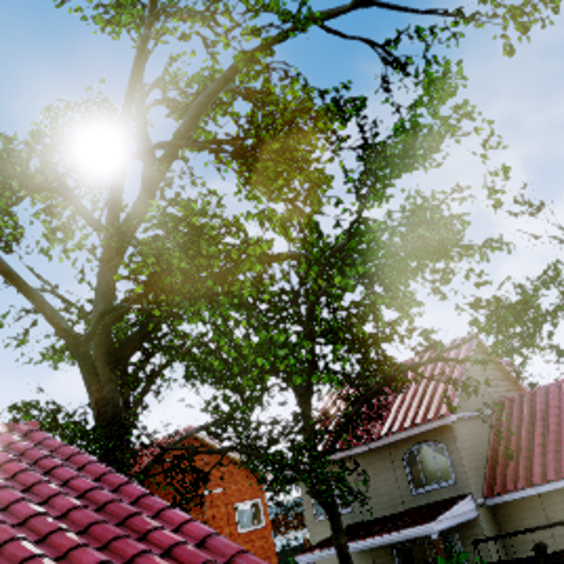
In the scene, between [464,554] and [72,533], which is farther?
[464,554]

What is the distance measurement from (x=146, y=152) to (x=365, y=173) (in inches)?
342

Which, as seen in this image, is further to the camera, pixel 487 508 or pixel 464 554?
pixel 487 508

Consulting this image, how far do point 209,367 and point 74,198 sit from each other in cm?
716

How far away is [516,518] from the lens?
25.1 m

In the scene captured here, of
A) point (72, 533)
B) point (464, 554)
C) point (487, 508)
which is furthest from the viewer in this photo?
point (487, 508)

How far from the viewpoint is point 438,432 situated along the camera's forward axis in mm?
26238

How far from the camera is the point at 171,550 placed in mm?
9154

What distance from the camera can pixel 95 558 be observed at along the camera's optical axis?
851cm

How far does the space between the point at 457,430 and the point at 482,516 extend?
300 cm

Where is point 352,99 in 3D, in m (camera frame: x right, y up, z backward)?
(2.25, 5.74, -20.27)

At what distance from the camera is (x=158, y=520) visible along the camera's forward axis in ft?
33.1

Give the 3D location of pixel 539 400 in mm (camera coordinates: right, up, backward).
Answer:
(10425, -4598, -27038)

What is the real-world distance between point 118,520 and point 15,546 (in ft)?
5.02

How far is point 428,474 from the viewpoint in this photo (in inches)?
1172

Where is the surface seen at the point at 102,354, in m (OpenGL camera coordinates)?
(-5.02, -1.89, -20.41)

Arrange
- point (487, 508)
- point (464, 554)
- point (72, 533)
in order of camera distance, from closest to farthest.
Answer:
point (72, 533) → point (464, 554) → point (487, 508)

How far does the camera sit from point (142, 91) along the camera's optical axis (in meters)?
24.1

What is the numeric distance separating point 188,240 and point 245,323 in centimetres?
365

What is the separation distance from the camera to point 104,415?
19.5 meters

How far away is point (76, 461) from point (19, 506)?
2.05 m

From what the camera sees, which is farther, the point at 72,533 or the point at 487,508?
the point at 487,508

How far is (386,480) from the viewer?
2768cm
